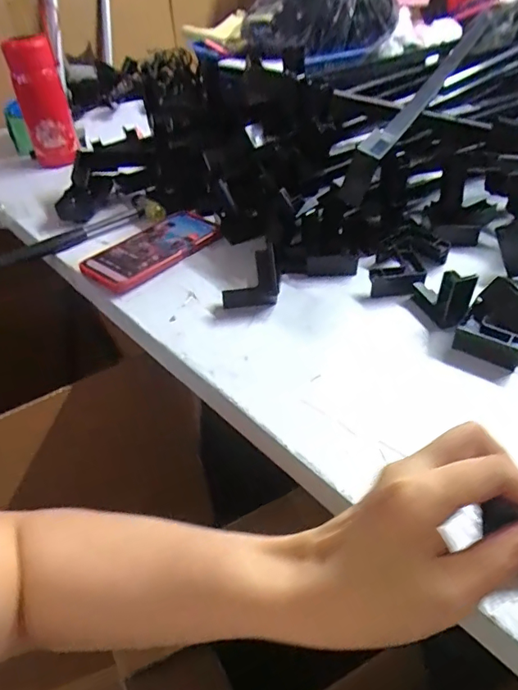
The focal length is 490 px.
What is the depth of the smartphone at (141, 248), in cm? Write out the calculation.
Edges: (95, 281), (211, 222)
Real size parallel to the image plane ≈ 15.5 cm
Apparent size = √((211 − 95)² + (281 − 222)²) = 130 px
Distance from the camera = focal length × real size ÷ apparent size = 490 × 15.5 ÷ 130 = 58.4 cm
